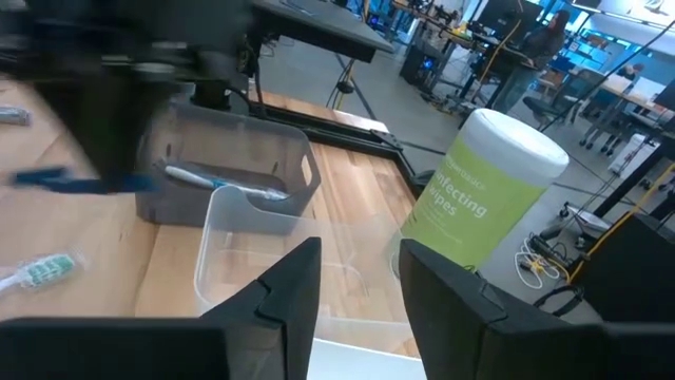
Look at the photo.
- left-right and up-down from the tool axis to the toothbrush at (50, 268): Left by 0.25 m, down by 0.10 m
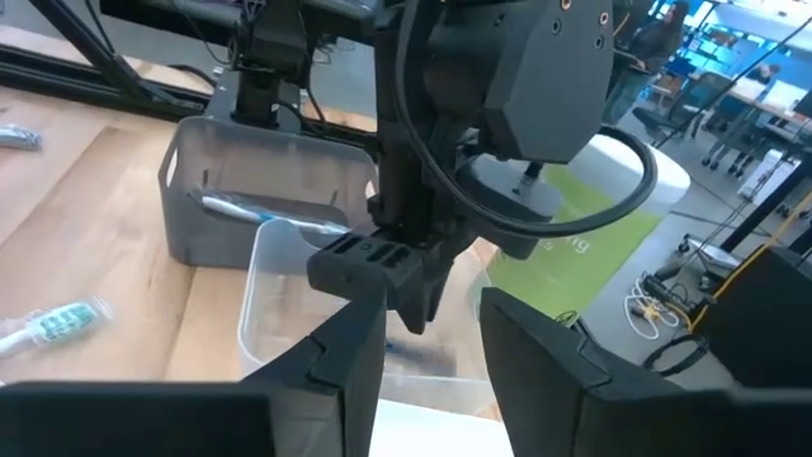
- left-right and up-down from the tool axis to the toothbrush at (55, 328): Left by 0.25 m, down by 0.10 m
